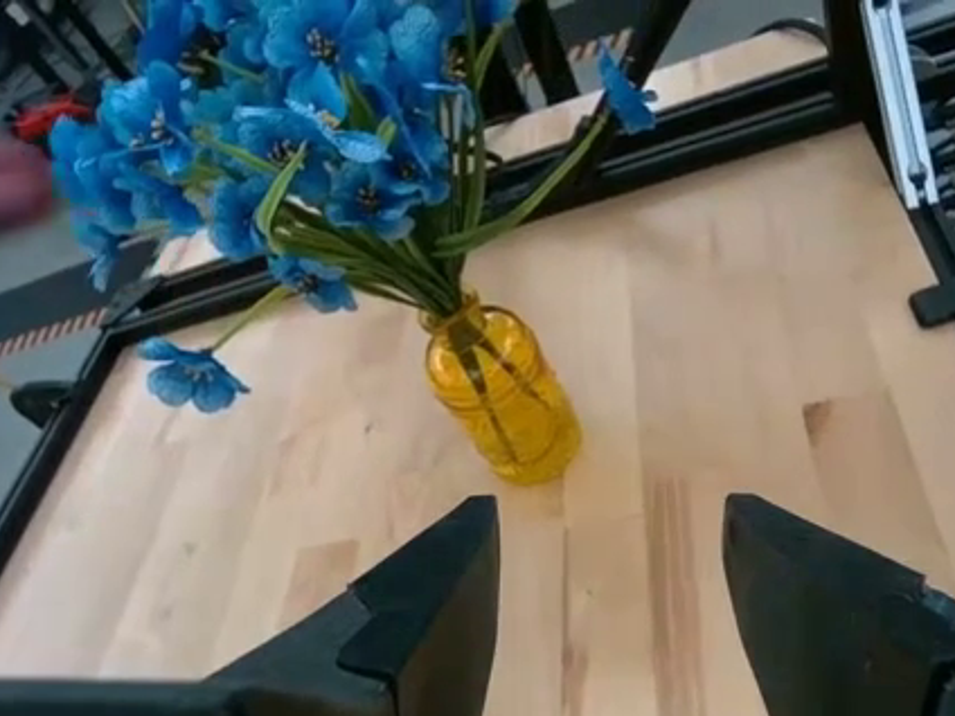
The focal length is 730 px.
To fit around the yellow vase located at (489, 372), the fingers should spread 0.058 meters.
